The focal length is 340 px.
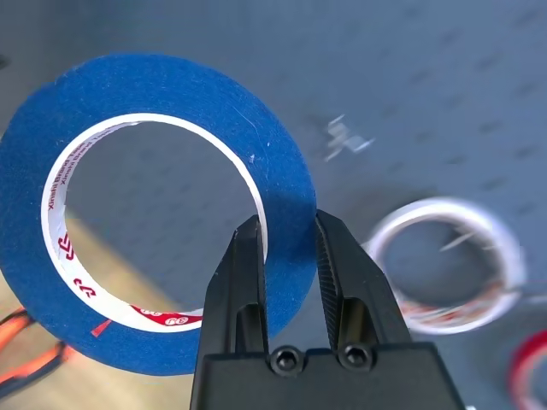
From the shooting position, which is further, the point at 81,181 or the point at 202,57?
the point at 81,181

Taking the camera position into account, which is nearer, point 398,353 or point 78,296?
point 398,353

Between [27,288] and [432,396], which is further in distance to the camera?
[27,288]

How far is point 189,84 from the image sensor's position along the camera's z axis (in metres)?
0.118

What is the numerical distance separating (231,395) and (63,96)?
11.4cm

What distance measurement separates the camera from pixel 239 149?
0.397 feet

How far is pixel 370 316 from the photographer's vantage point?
81mm

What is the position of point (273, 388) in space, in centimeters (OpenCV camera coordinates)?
(0.1, 3.4, 6.1)

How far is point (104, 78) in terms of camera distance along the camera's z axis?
11.8 cm

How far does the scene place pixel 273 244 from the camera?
12.8cm

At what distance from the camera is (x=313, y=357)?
0.065 m

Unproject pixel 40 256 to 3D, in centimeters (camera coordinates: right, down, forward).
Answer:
(-8.9, 2.0, 13.0)

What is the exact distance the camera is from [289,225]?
0.127m

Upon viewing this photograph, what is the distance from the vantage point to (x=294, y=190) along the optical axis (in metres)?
0.125

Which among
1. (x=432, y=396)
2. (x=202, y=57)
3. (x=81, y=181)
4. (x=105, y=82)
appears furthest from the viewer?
(x=81, y=181)

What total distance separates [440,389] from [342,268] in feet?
0.132

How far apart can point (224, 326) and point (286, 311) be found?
0.195 ft

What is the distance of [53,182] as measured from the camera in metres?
0.124

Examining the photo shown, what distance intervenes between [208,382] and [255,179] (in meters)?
0.074

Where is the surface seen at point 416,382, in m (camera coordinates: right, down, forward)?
(0.027, 0.032, 0.061)

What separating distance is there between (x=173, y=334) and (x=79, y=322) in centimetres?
3.8

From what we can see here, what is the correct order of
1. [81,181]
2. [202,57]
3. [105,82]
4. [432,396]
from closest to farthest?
[432,396], [105,82], [202,57], [81,181]
